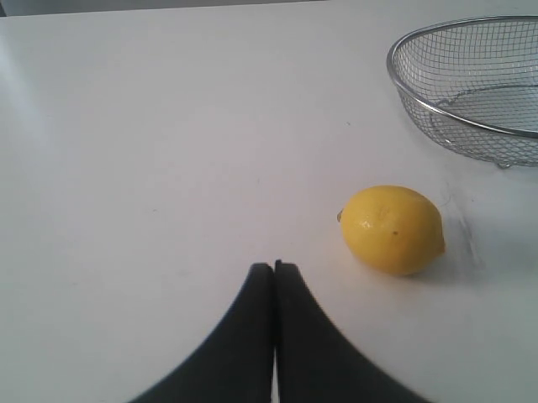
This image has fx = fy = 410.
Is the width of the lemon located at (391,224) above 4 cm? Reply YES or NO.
YES.
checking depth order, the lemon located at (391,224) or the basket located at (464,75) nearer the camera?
The lemon.
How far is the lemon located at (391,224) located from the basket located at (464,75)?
28.1 cm.
